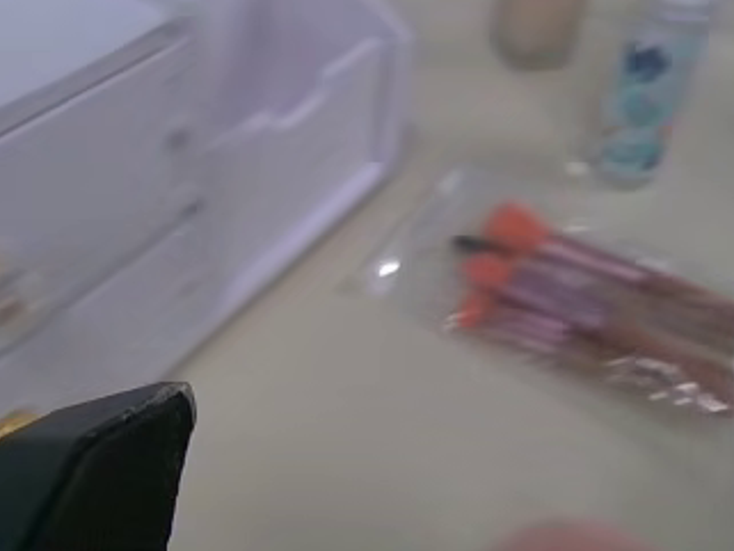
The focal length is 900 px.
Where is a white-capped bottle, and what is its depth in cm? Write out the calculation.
Location: (641, 104)
Edges: (626, 45), (694, 71)
Span in pixels = sqrt((694 - 626)**2 + (71 - 45)**2) = 73 px
Actual span ~ 2.9 cm
Distance from the camera = focal length * actual span / span in pixels = 900 * 2.9 / 73 = 35.8 cm
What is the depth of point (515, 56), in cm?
45.7
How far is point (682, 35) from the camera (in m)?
0.34
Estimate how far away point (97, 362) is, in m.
0.23
